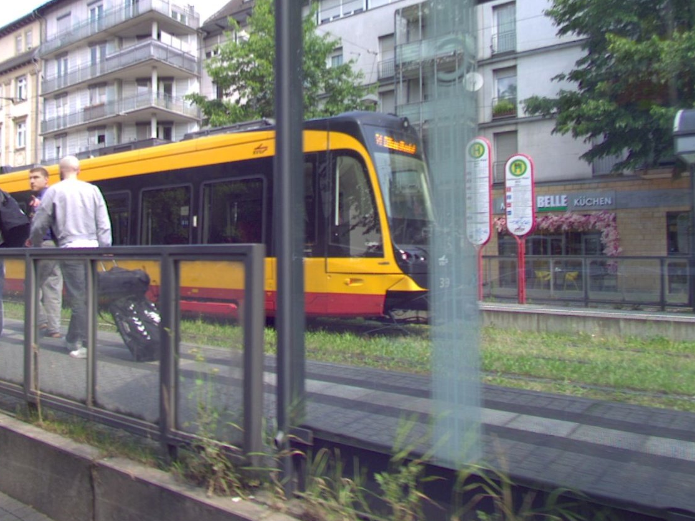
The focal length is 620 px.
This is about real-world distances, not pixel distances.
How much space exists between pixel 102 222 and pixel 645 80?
17995 mm

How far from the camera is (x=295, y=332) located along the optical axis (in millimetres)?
9826

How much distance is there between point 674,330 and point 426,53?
869cm

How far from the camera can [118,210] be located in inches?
204

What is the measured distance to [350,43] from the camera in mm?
2194

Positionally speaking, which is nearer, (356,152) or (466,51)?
(466,51)

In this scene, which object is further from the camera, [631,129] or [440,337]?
[631,129]

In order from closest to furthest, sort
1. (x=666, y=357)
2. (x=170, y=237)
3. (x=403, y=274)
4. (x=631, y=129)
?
(x=170, y=237)
(x=666, y=357)
(x=403, y=274)
(x=631, y=129)

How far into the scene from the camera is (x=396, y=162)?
1100cm

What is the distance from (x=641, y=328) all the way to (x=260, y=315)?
553 cm

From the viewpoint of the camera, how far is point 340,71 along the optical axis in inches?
85.8

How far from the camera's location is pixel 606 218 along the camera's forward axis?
25912 millimetres

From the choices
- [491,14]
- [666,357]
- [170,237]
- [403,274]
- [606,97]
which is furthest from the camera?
[606,97]

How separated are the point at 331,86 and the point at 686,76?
1792 centimetres

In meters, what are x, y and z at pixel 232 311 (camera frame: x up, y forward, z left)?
(-0.82, 10.15, 1.91)

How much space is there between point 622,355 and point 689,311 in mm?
3751

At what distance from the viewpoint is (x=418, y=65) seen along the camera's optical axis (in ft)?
6.73

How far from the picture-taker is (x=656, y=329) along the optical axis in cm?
965

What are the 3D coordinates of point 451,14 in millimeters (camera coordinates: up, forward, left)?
(766, 2028, -323)

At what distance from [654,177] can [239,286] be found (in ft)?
65.7

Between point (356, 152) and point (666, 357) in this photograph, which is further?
point (356, 152)

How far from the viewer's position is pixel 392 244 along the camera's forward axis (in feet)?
29.1

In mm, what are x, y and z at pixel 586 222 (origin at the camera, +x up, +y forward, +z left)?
(1505, 26433, -9243)
